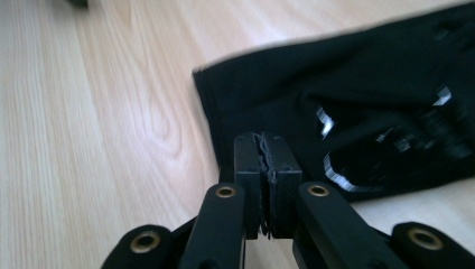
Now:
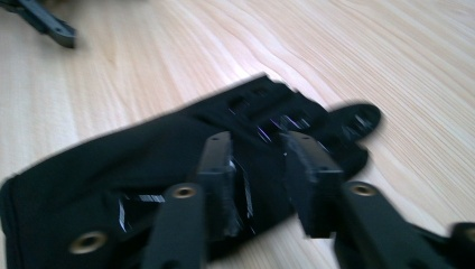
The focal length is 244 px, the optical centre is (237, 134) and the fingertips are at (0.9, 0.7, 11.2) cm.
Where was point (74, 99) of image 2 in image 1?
[88, 63]
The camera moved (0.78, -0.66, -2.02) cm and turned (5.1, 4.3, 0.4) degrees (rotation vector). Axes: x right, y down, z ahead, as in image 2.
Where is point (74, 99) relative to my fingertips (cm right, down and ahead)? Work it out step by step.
Same point in image 1: (88, 63)
Lens distortion: small
With the camera's turn undone = (88, 63) rotated by (-5.1, -4.3, -0.4) degrees = (65, 84)
Shift in y = 84 - 99 = -15 px
Pixels from centre = 84 - 134 = -50 px
Depth = (focal length · move down - pixels from centre · move ahead) / shift = (244 · (-0.66) - (-50) · (-2.02)) / (-15) = (-161.04 - 101) / (-15) = -262.04 / (-15) = 17.5 cm
Right of the camera = (x - centre x) · depth / focal length = (74 - 237) · 17.5 / 244 = -11.7 cm
Down from the camera = (y - centre y) · depth / focal length = (99 - 134) · 17.5 / 244 = -2.5 cm
Offset = (right, down, depth) - fingertips = (-11.7, -2.5, 17.5) - (0.9, 0.7, 11.2) = (-12.6, -3.2, 6.3) cm
Would closing now pinch that exact spot? no
